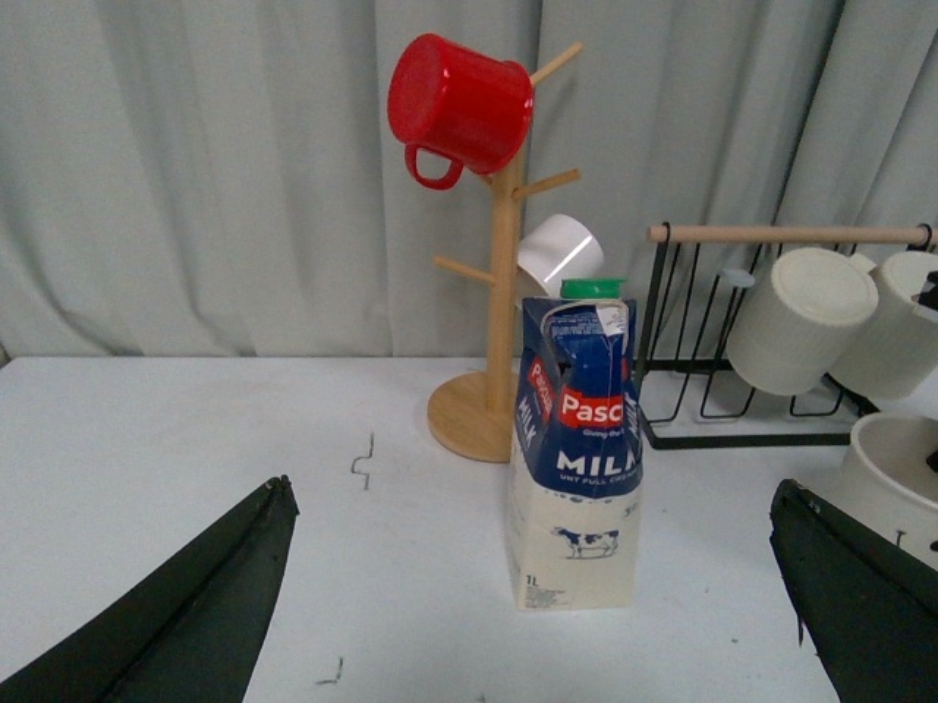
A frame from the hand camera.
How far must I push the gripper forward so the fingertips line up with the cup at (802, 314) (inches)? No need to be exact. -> 12
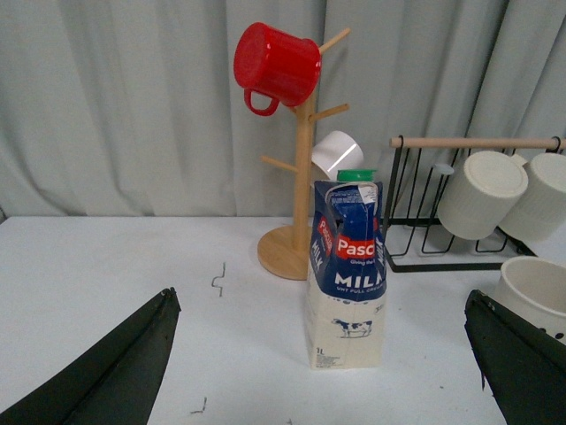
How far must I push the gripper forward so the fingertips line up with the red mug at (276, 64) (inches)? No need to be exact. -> 12
